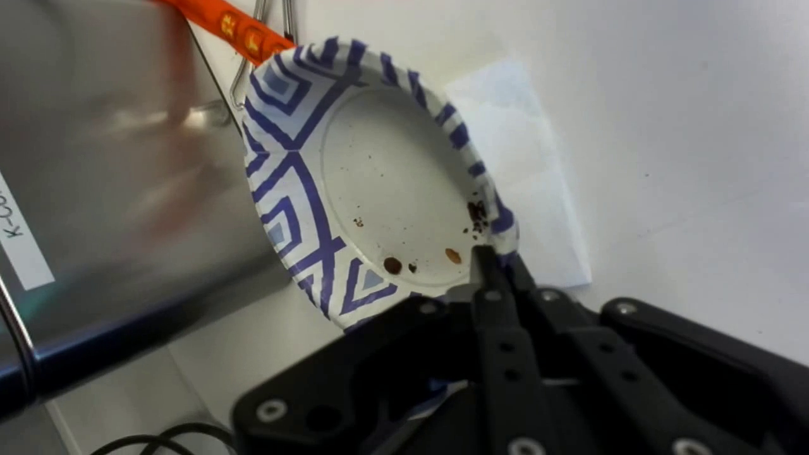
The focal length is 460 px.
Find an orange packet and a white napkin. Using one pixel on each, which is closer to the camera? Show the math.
Orange packet: at (262, 43), depth: about 30.5 cm
White napkin: at (493, 97), depth: about 24.8 cm
Compare the depths: 24.8 < 30.5
Closer to the camera: white napkin
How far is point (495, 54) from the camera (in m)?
0.242
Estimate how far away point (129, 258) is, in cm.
25.6
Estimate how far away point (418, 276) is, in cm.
24.6
